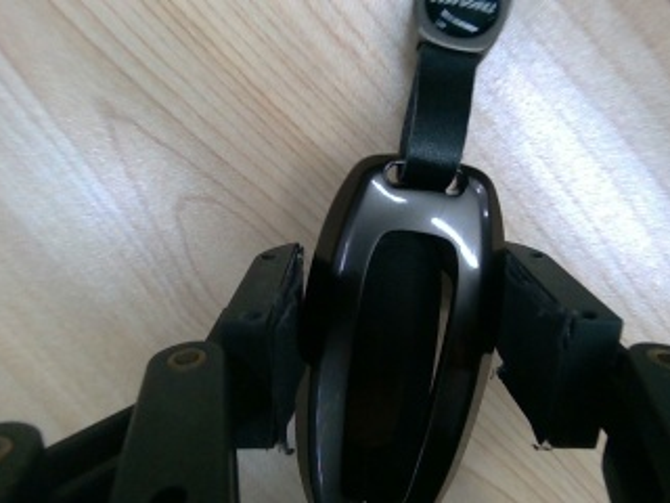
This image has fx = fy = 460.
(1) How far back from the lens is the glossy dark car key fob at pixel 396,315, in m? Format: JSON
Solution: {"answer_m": 0.082}
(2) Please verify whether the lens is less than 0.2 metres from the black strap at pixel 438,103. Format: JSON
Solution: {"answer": true}
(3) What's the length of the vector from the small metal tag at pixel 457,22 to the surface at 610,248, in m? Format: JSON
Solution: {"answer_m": 0.070}
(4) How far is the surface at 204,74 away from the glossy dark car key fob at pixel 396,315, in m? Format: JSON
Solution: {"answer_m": 0.079}
